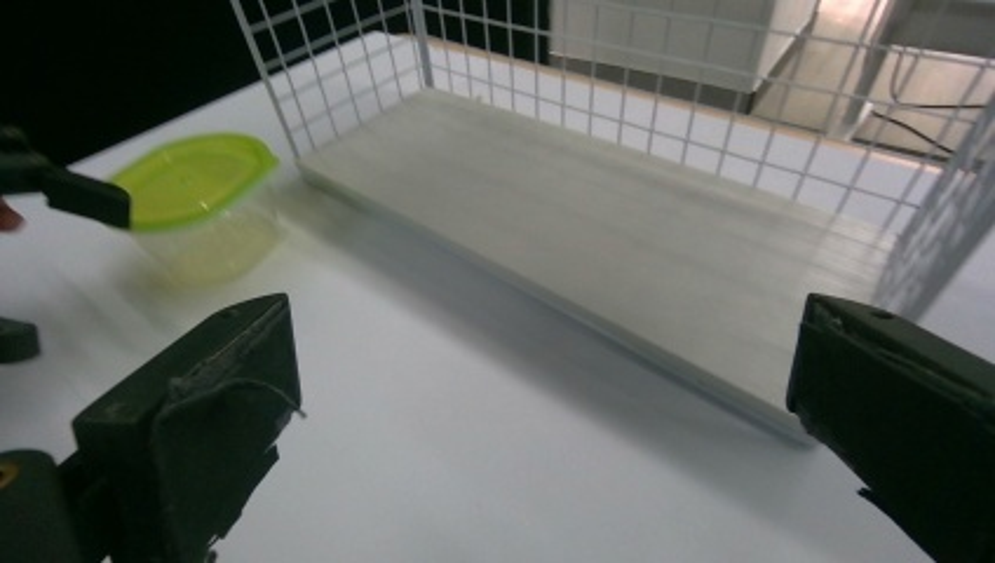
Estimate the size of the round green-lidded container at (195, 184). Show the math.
Actual size ≈ 9.9 cm
Opposite edges: (183, 140), (235, 276)
Apparent size = √((235 − 183)² + (276 − 140)²) = 146 px
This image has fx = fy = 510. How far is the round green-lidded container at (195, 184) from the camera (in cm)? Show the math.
Distance from the camera = focal length × actual size / apparent size = 510 × 9.9 / 146 = 34.6 cm
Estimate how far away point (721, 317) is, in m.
0.261
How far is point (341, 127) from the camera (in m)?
0.457
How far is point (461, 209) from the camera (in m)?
0.341
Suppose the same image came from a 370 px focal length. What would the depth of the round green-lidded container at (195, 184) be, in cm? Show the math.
Distance from the camera = focal length × actual size / apparent size = 370 × 9.9 / 146 = 25.1 cm
